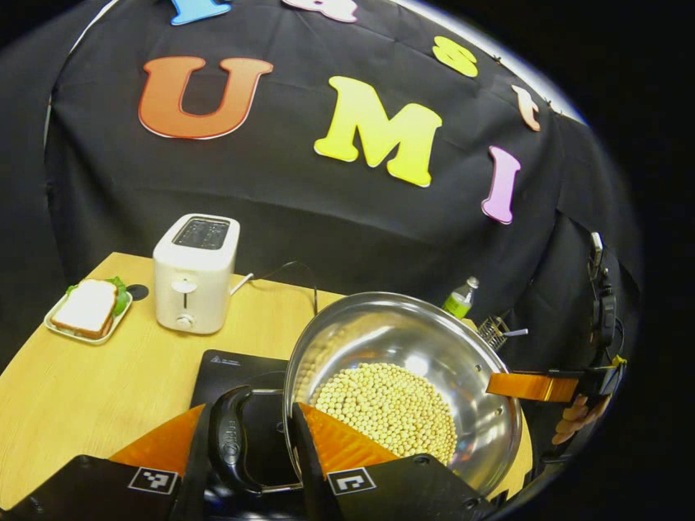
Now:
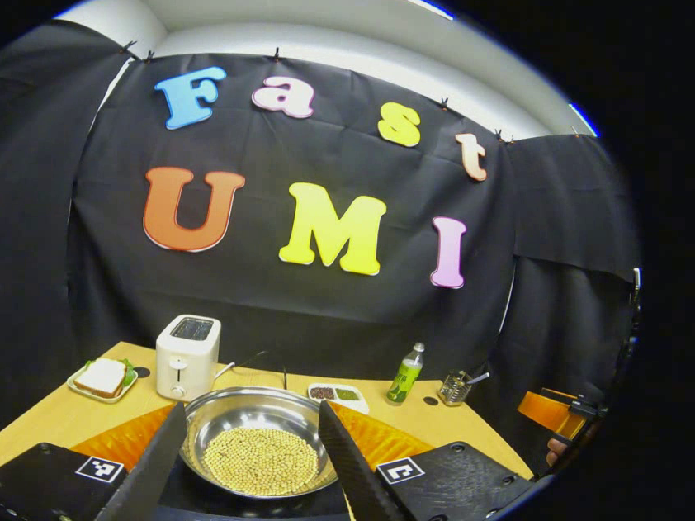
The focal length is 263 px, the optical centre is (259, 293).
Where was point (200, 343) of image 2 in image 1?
[213, 255]
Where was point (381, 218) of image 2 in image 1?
[436, 130]
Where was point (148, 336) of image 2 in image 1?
[144, 240]
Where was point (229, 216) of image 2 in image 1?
[251, 101]
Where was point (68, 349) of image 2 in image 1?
[50, 271]
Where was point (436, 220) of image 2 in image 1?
[492, 149]
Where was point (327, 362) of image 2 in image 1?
[361, 279]
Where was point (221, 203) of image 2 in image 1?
[241, 88]
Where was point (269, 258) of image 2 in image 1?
[301, 150]
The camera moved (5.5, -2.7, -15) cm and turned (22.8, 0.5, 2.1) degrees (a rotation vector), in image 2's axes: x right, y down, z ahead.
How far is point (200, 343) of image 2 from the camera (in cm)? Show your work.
In image 1: (213, 255)
Lens distortion: too large to triangulate
Estimated depth ≈ 53.1 cm
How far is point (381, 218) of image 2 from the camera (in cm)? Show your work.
In image 1: (436, 130)
Lens distortion: too large to triangulate
Estimated depth ≈ 75.2 cm
